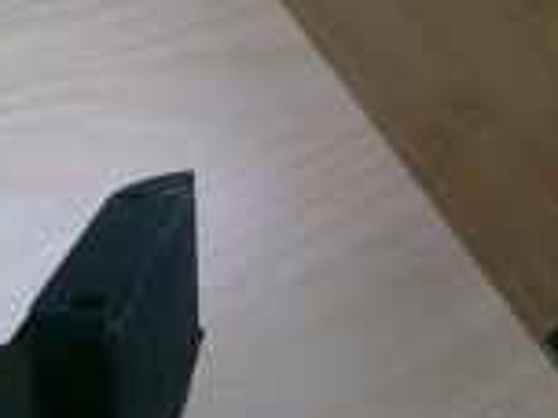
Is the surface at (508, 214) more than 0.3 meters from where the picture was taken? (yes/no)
no
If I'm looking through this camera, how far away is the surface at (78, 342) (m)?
Approximately 0.072 meters.
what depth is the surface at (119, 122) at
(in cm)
It's roughly 18.6 centimeters from the lens.
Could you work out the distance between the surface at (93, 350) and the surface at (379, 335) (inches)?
Straight line: 4.0 inches.
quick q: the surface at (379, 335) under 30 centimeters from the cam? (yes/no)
yes
